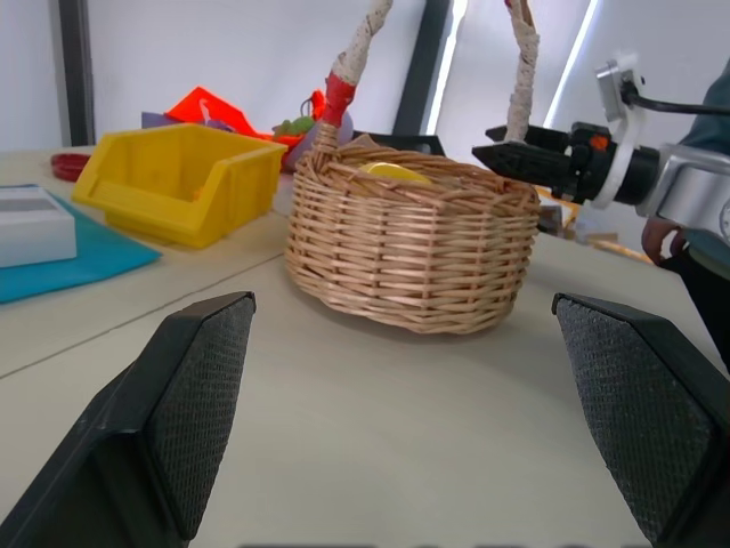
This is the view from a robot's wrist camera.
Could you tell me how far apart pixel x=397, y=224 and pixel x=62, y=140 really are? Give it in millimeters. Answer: 786 mm.
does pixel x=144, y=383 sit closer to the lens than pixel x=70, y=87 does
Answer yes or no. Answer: Yes.
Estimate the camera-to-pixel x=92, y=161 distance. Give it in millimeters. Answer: 389 mm.
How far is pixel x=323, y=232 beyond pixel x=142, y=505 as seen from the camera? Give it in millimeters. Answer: 252 mm.
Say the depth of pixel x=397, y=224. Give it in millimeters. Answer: 286 mm.
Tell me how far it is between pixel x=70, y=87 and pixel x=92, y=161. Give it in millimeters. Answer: 518 mm.
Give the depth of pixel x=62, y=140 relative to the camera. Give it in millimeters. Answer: 793 mm.
